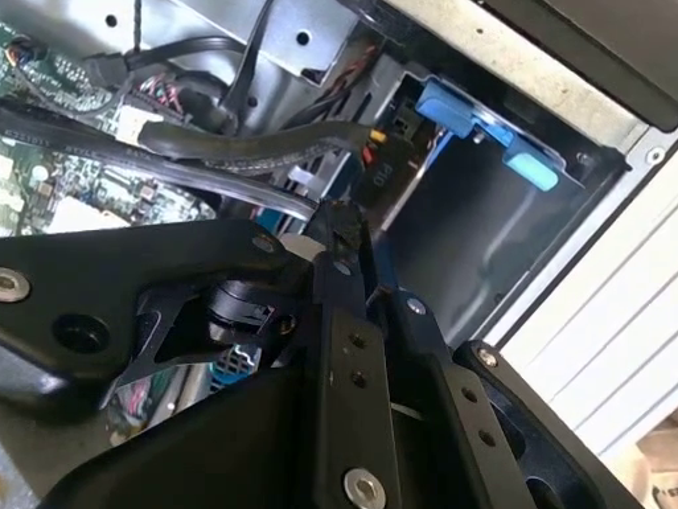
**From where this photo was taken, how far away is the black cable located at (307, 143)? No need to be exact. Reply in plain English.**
Approximately 16 centimetres.

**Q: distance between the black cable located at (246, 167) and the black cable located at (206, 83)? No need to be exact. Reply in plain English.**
They're about 13 centimetres apart.

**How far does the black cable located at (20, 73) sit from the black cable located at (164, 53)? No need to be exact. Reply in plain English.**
8 centimetres or so.

